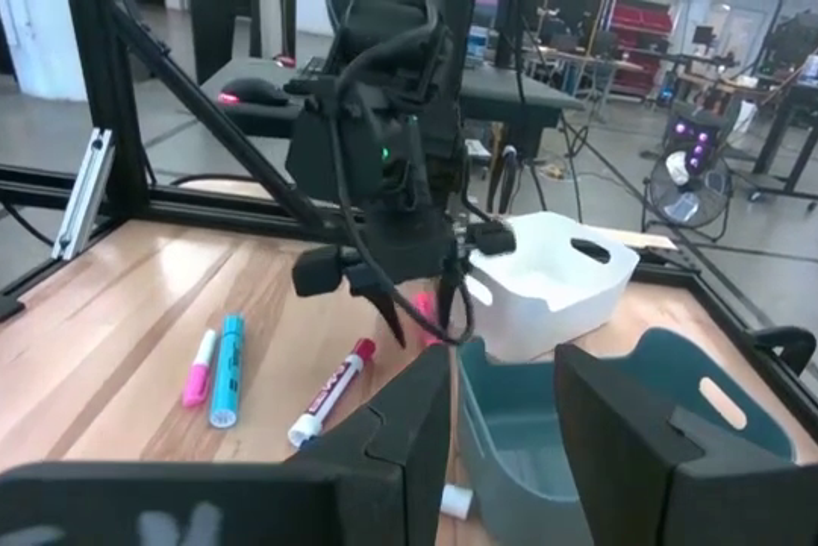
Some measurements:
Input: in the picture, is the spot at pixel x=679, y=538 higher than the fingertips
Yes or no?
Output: no
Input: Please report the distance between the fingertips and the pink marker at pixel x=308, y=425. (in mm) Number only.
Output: 274
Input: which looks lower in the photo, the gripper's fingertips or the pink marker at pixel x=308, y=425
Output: the pink marker at pixel x=308, y=425
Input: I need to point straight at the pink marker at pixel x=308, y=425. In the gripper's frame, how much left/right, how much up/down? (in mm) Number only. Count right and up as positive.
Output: [-114, -163]
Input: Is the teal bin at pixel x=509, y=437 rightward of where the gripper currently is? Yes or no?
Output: yes
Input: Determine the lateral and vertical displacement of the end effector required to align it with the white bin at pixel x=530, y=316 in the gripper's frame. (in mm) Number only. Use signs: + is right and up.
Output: [+55, -129]
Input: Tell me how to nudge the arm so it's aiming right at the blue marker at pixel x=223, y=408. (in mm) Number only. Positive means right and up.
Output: [-178, -157]
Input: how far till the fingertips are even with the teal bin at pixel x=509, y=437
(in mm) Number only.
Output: 215
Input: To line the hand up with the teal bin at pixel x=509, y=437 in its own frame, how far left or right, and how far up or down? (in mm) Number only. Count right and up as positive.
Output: [+31, -194]
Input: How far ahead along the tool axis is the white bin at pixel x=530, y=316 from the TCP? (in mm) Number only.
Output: 296
